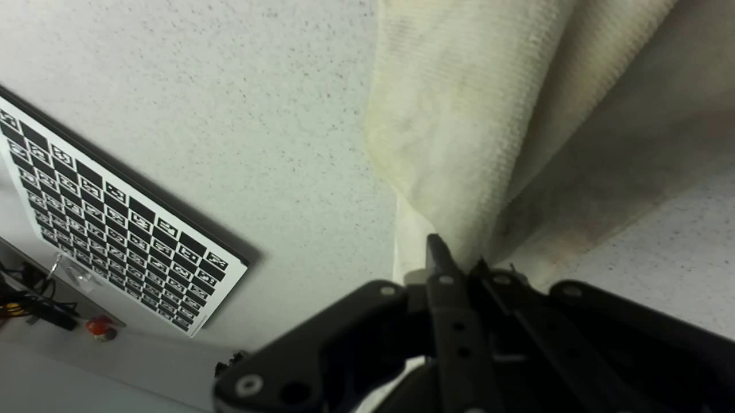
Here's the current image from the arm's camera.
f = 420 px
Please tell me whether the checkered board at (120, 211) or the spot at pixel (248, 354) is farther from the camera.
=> the spot at pixel (248, 354)
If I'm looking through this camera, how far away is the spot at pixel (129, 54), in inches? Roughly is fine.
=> 11 in
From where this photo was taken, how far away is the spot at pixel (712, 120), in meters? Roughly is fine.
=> 0.18 m
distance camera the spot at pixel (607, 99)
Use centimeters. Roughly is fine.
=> 19 cm
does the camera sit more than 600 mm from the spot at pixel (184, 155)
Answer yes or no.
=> no
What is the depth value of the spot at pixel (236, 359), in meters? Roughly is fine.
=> 0.77 m
